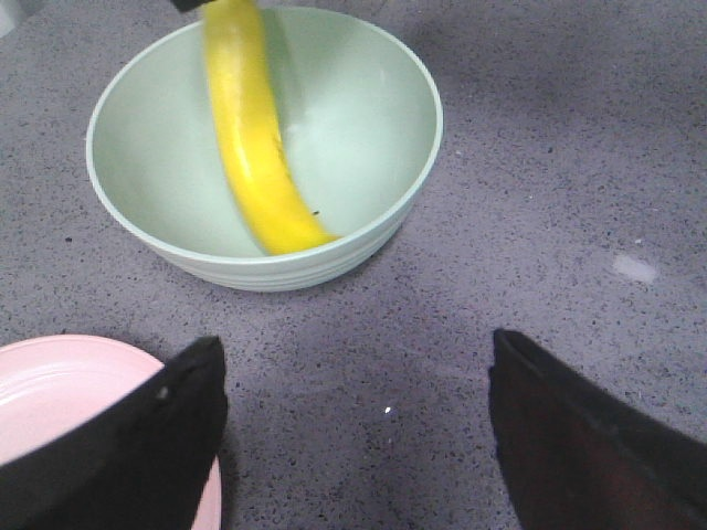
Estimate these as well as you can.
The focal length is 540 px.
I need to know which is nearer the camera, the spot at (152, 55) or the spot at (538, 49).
spot at (152, 55)
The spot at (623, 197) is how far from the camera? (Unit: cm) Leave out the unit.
38.6
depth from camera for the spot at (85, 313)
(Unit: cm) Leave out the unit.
34.2
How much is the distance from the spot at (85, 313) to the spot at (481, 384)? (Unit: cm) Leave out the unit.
24.5
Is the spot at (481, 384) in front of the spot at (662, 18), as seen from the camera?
Yep
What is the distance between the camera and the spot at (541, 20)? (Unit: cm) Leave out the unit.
49.7
